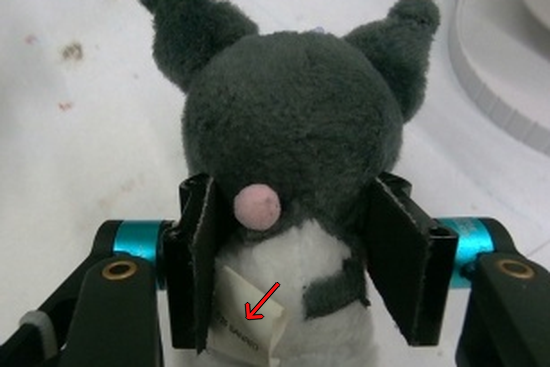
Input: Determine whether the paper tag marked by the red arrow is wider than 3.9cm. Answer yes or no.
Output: No.
